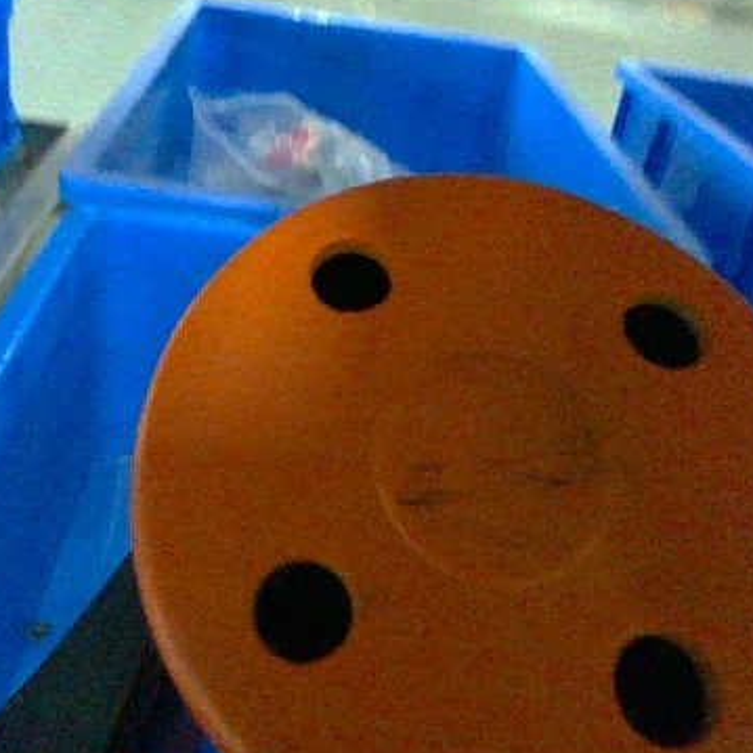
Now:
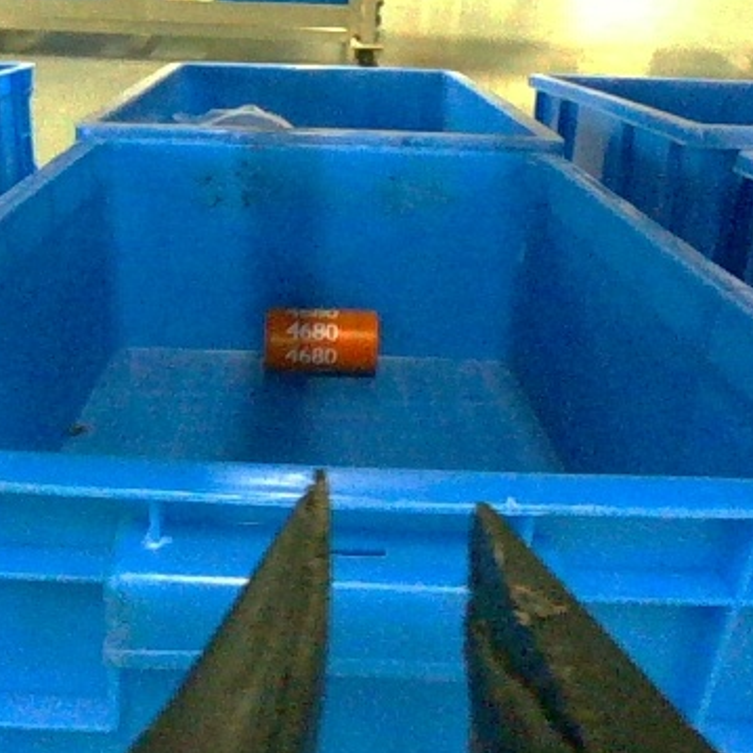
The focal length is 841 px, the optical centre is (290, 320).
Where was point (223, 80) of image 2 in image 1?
[247, 27]
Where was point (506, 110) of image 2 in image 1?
[614, 162]
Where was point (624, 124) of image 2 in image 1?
out of view
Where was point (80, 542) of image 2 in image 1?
out of view
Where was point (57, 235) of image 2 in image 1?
[25, 410]
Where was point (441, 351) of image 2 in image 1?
hidden
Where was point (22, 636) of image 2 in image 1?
out of view
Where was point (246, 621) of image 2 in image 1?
on the gripper
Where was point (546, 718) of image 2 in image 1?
on the gripper
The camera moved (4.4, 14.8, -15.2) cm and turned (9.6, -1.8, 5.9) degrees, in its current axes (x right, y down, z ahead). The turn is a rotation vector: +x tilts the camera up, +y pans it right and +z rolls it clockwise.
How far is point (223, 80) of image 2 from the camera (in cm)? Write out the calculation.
In image 1: (247, 27)
Lens distortion: small
Without the rotation = (247, 27) rotated by (-9.6, 1.8, -5.9) degrees = (253, 182)
Shift in y = 182 - 80 = 102 px
Pixels from centre = 182 - 320 = -138 px
Depth = (focal length * move down - pixels from centre * move ahead) / shift = (841 * 14.8 - (-138) * (-15.2)) / 102 = (12446.8 - 2097.6) / 102 = 10349.2 / 102 = 101.5 cm
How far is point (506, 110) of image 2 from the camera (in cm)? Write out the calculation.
In image 1: (614, 162)
Lens distortion: small
Without the rotation = (614, 162) rotated by (-9.6, 1.8, -5.9) degrees = (627, 270)
Shift in y = 270 - 110 = 160 px
Pixels from centre = 270 - 320 = -50 px
Depth = (focal length * move down - pixels from centre * move ahead) / shift = (841 * 14.8 - (-50) * (-15.2)) / 160 = (12446.8 - 760) / 160 = 11686.8 / 160 = 73.0 cm
